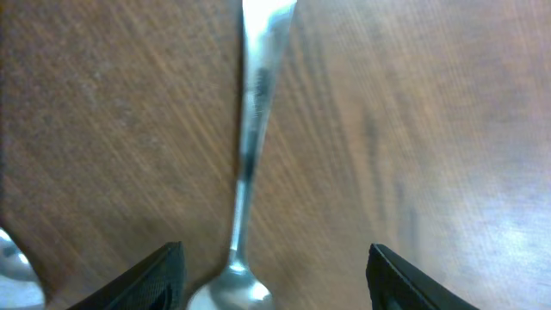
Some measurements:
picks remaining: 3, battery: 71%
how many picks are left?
There are 3 picks left.
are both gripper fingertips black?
Yes, both fingertips at the bottom of the view are black.
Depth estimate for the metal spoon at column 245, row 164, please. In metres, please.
0.12
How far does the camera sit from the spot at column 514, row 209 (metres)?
0.14
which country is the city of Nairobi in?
Nairobi is in Kenya.
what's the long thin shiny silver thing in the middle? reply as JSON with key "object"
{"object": "metal spoon"}
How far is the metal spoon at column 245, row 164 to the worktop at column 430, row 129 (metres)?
0.09
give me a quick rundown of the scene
A shiny metal spoon lies on a brown wood-grain surface, with its bowl near the bottom of the view. Part of another shiny metal item shows at the left edge. Two dark gripper fingertips poke in from the bottom.
